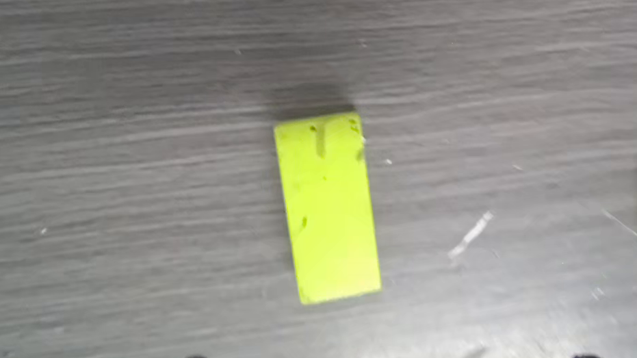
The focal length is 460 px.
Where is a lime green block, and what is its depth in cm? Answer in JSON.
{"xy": [322, 144], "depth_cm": 15.7}
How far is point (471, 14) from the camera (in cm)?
17.5
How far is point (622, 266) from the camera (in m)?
0.19
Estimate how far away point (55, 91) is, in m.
0.16
